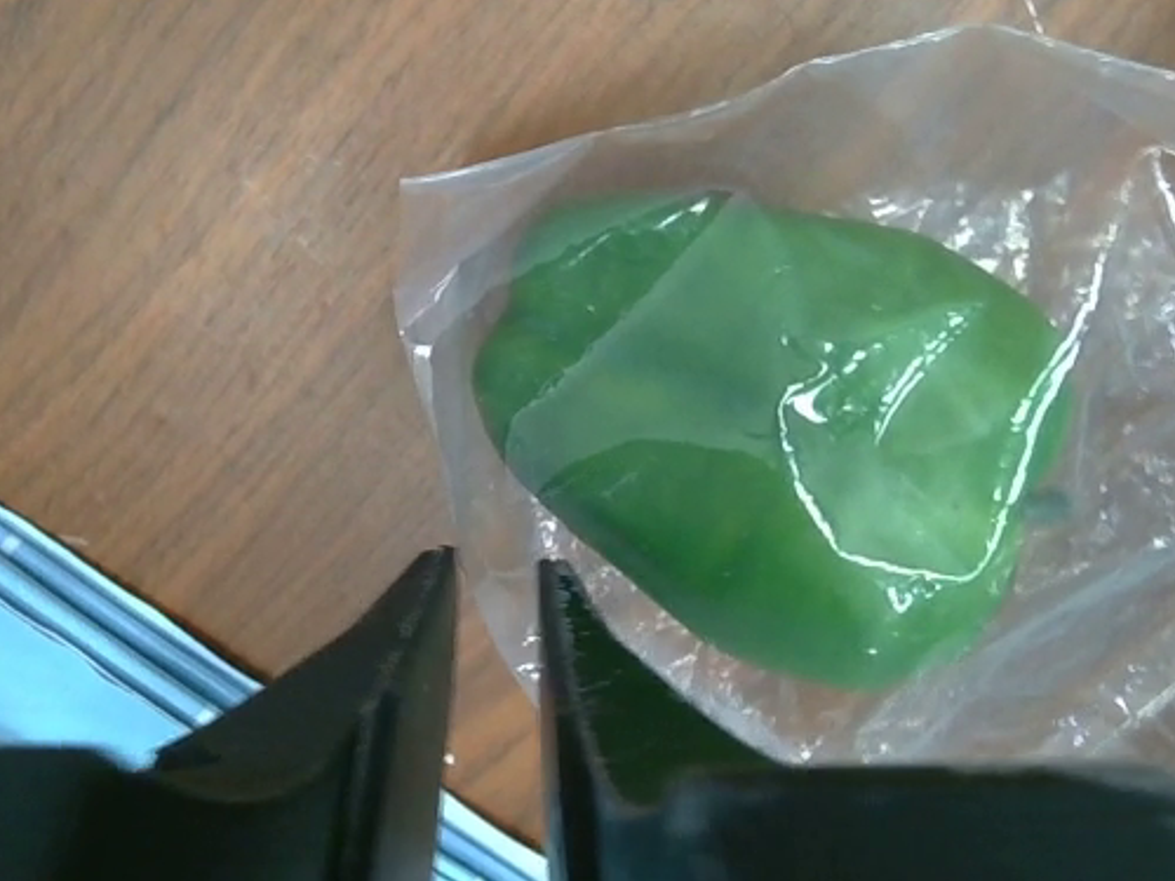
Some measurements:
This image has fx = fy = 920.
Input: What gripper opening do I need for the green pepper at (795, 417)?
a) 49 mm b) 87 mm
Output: b) 87 mm
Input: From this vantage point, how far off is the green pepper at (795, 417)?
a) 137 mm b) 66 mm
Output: a) 137 mm
